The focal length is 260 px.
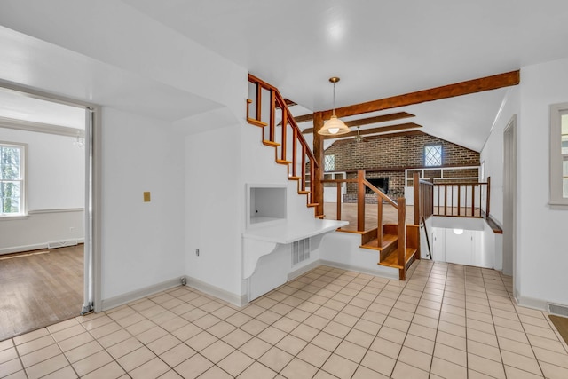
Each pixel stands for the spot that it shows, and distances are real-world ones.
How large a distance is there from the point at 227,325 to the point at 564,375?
8.45 ft

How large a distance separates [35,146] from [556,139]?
26.9ft

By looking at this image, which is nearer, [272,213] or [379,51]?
[379,51]

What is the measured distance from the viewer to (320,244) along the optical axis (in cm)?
430

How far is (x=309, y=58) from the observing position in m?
2.72

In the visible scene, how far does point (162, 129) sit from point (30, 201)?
407 centimetres

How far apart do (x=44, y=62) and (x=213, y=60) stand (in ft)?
4.23

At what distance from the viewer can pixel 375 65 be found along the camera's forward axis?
288 centimetres

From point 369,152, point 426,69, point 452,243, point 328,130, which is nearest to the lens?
point 426,69

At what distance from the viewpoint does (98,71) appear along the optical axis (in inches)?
76.4

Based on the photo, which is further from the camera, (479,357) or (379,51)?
(379,51)

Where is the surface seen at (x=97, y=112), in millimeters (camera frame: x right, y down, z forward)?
(-1944, -803, 2666)

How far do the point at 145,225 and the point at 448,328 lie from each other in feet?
11.1

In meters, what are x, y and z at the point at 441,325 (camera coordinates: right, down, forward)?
(1.50, 1.29, 2.44)

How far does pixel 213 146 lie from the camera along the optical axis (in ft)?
10.2

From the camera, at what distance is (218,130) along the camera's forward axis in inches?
121

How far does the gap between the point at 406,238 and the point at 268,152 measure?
3092mm

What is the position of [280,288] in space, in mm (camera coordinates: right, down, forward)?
(-41, 1294, 3365)

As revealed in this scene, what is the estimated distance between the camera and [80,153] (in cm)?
571

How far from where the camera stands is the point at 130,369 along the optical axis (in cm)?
185

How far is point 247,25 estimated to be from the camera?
7.13 ft

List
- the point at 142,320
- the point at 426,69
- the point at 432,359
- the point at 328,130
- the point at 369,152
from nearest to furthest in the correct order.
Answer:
the point at 432,359 < the point at 142,320 < the point at 426,69 < the point at 328,130 < the point at 369,152
